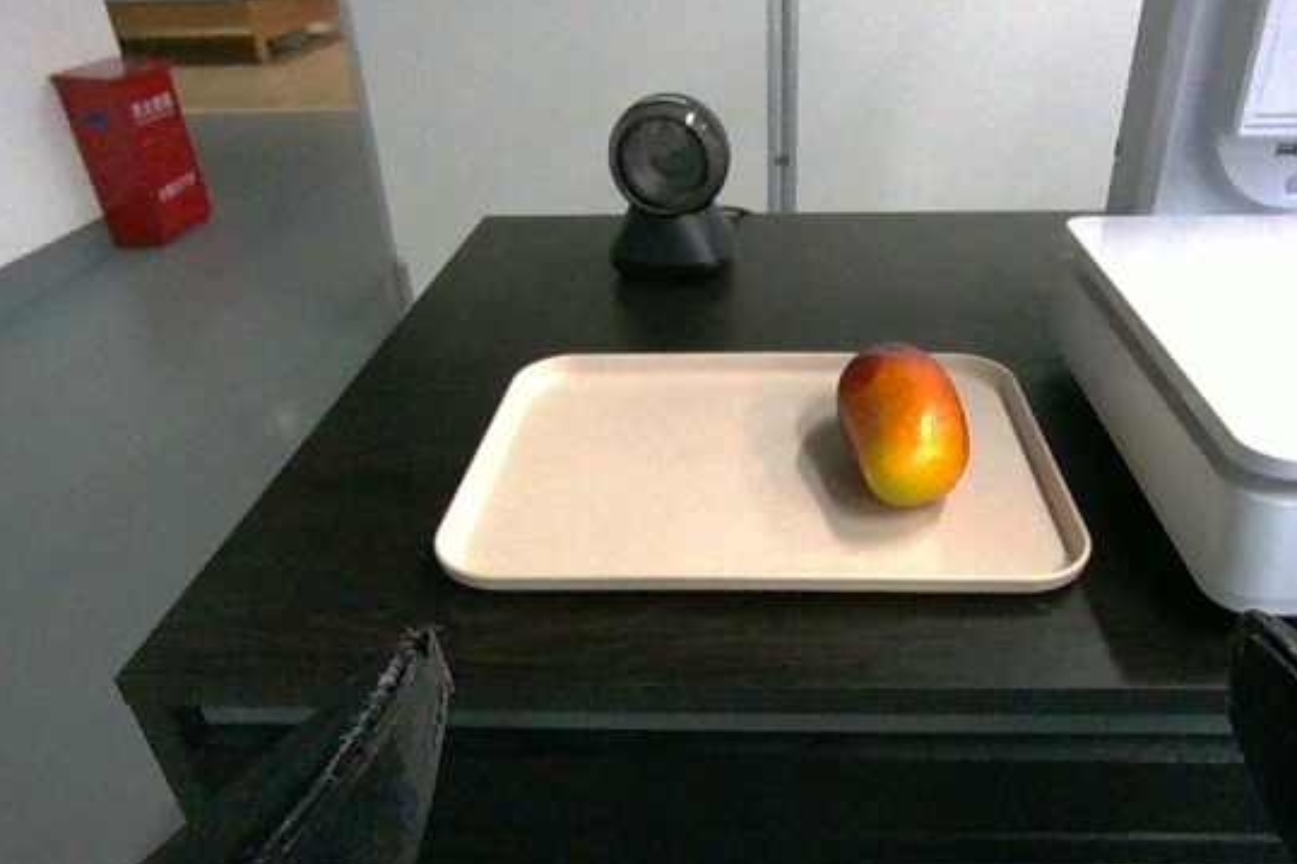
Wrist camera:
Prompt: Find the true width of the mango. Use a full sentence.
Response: Measured across, the mango comes to 0.060 meters.

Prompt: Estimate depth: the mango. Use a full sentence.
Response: The depth of the mango is 0.462 meters.

